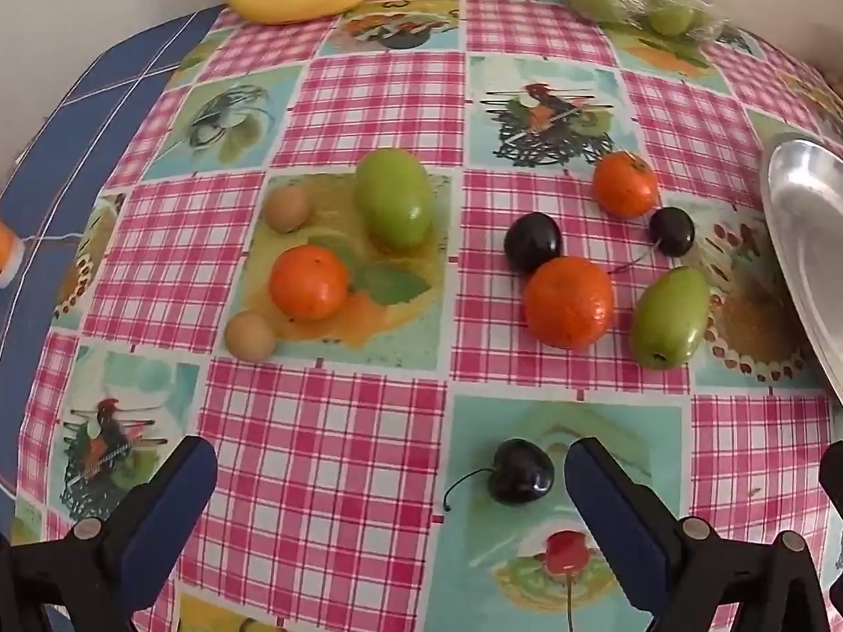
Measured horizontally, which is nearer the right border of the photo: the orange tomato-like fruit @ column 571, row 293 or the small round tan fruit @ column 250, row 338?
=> the orange tomato-like fruit
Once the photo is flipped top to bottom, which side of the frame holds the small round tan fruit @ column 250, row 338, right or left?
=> left
